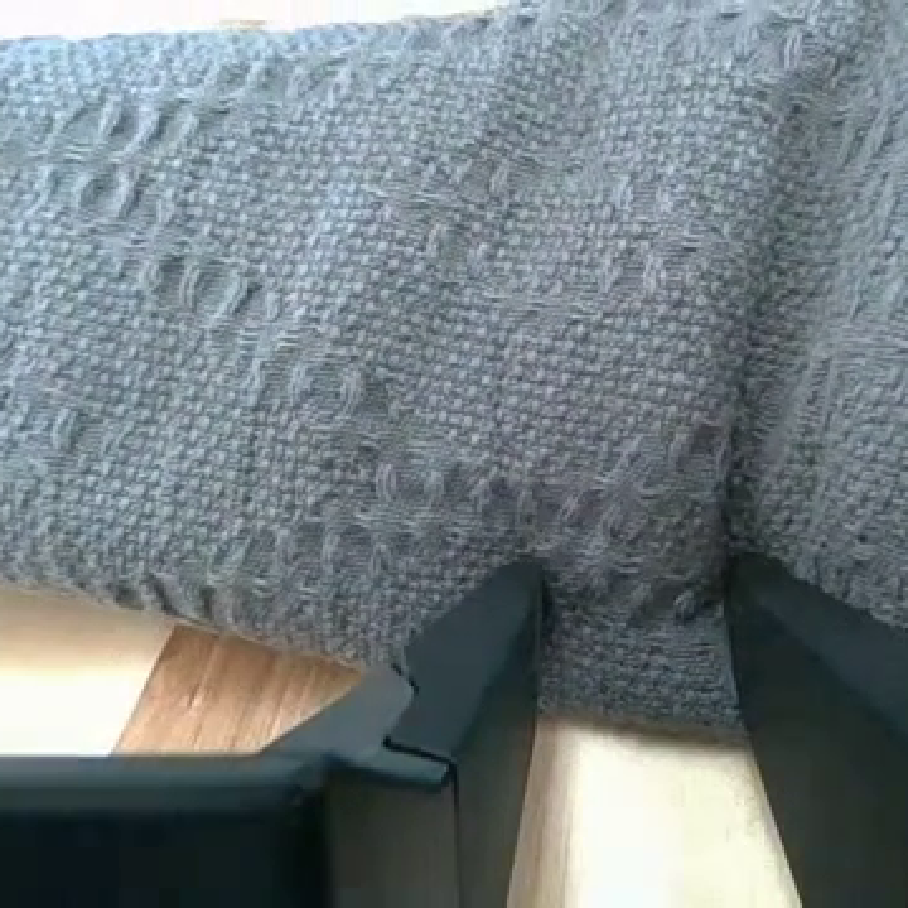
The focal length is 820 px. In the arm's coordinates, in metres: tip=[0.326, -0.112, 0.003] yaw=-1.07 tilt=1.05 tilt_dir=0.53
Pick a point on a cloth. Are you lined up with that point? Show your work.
Cloth: pixel (278, 326)
Going straight down, the gripper lands at: (645, 604)
Offset right in the picture ≈ -0.045 m
Offset up in the picture ≈ 0.024 m
Picture right, in the arm's axes = (cos(yaw), sin(yaw)) = (cos(-1.07), sin(-1.07)) = (0.480, -0.877)
Picture up, in the arm's axes = (-sin(yaw), cos(yaw)) = (0.877, 0.480)
Move = offset right × picture right + offset up × picture up = -0.045 × (0.480, -0.877) + 0.024 × (0.877, 0.480) = (-0.001, 0.051) m
New position = tip + move = (0.326, -0.112) + (-0.001, 0.051) = (0.325, -0.061) m
Distance to move = √((-0.001)² + 0.051²) = 0.051 m
Lined up (within 0.02 m)? 0.051 ≥ 0.02, so no
